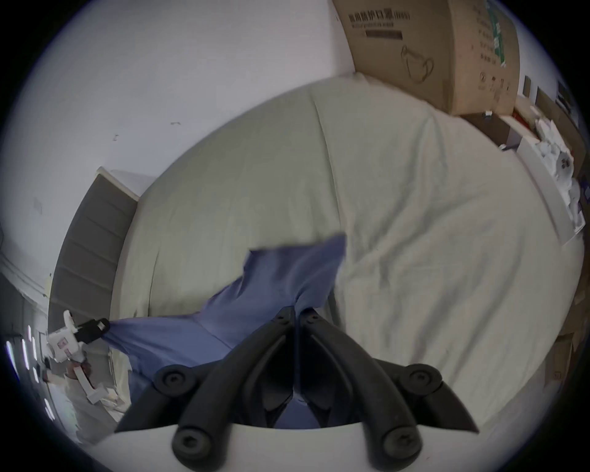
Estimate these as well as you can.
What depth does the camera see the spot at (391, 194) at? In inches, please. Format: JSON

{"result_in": 10}

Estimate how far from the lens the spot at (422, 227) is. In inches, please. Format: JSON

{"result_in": 8}

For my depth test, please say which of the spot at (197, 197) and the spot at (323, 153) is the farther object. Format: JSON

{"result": "spot at (197, 197)"}

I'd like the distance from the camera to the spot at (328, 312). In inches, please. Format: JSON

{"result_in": 8}

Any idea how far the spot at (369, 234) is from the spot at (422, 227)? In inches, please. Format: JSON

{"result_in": 3}

